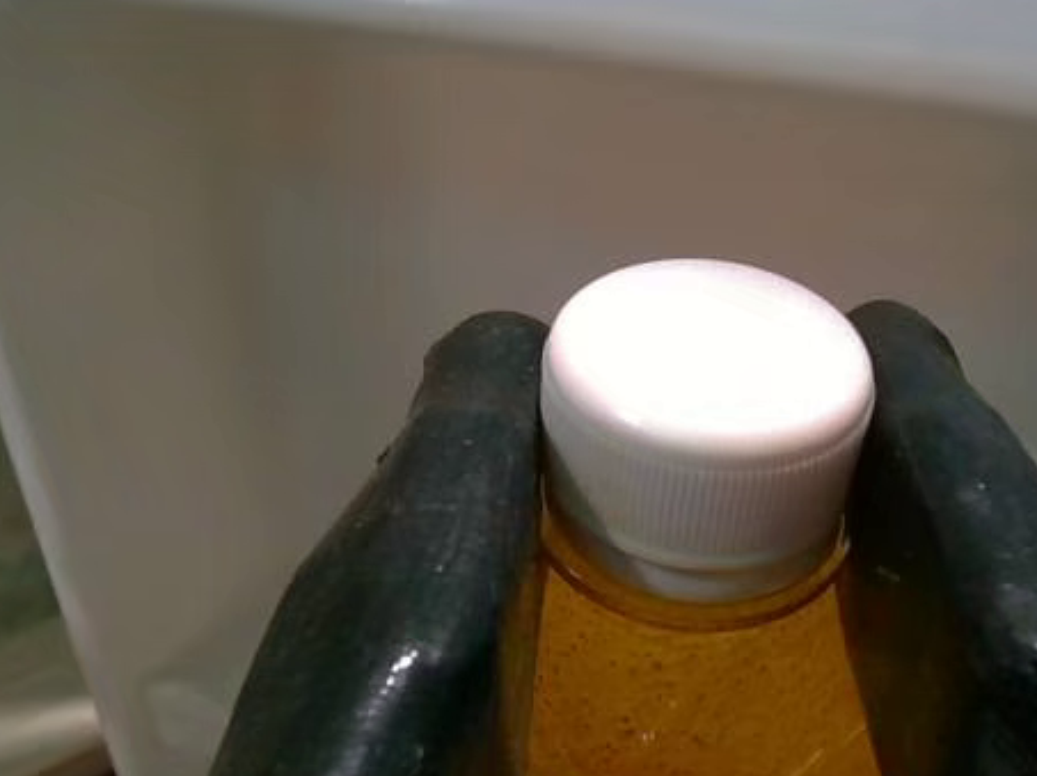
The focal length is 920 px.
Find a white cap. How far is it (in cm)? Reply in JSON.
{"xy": [708, 390], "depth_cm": 7.2}
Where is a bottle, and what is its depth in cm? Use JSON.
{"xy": [699, 738], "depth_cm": 8.7}
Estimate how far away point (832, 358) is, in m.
0.077
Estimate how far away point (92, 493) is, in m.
0.241
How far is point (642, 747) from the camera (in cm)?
8.9
